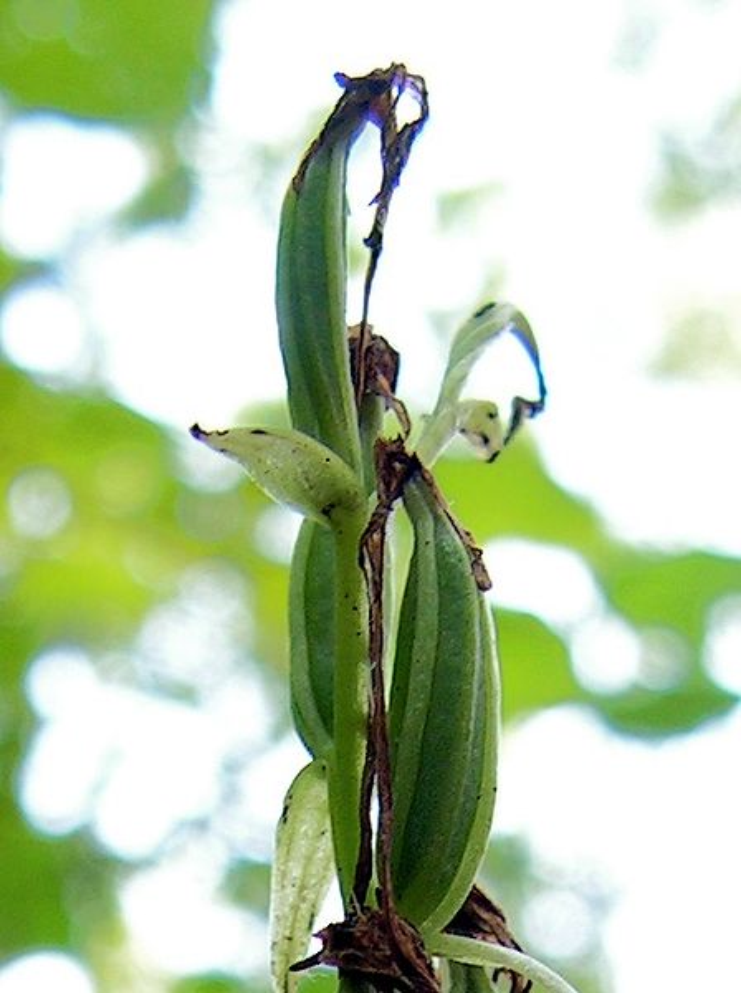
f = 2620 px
Input: What's the camera's distance to the green stem seen at column 349, row 700? (in centimetres)
Output: 8.3
Input: What depth would a depth sensor at the camera report for the surface at column 364, row 482? (in centimetres)
Output: 8.6
Input: Distance of the ribbed seed pod seen at column 442, row 720 from the lens? (in centimetres)
Output: 8.2
Input: Please determine how far apart the green stem seen at column 349, row 700 and the brown dried bract seen at column 377, row 371 are. (in centimetres)
Output: 1.3
Input: I'm checking: the brown dried bract seen at column 377, row 371 further than 7 centimetres from the camera? Write 1 for yes and 0 for no.
Output: 1
Input: So how far away from us is the surface at column 407, row 654 in this picture? (in centimetres)
Output: 8.4
